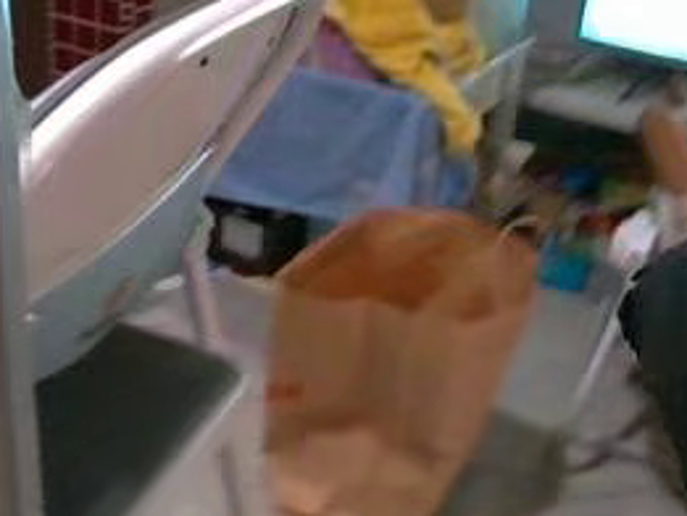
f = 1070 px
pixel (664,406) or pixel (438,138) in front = Pixel (664,406).
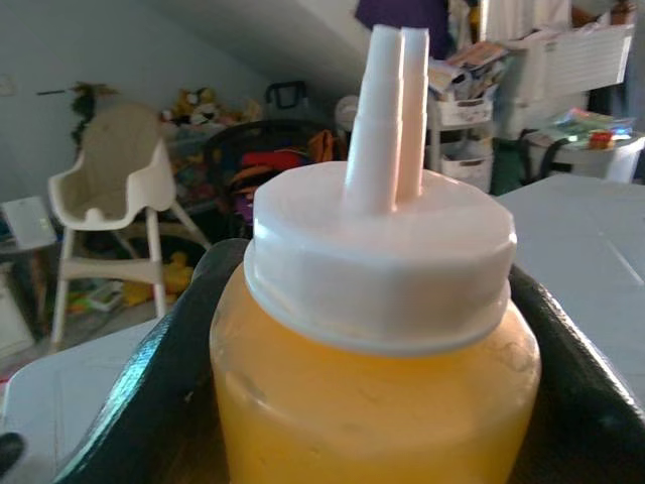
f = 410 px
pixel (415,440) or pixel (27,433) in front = Pixel (415,440).
